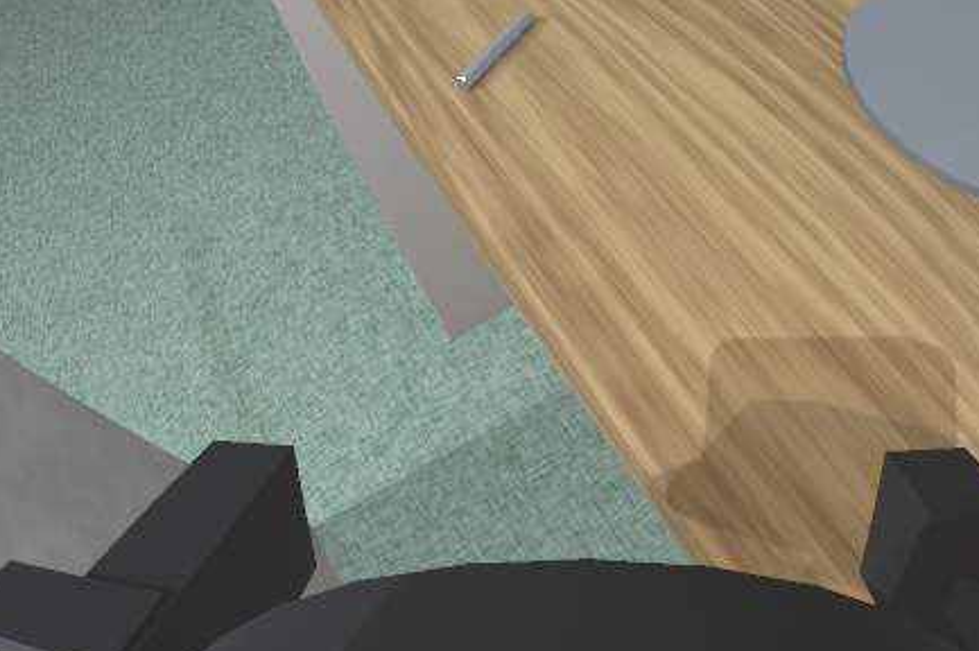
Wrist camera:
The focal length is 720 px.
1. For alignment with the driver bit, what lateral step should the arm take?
left: 0.030 meters
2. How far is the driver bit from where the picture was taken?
0.208 meters
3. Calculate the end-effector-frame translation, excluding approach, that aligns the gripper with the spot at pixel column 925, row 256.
right: 0.085 meters, up: 0.023 meters
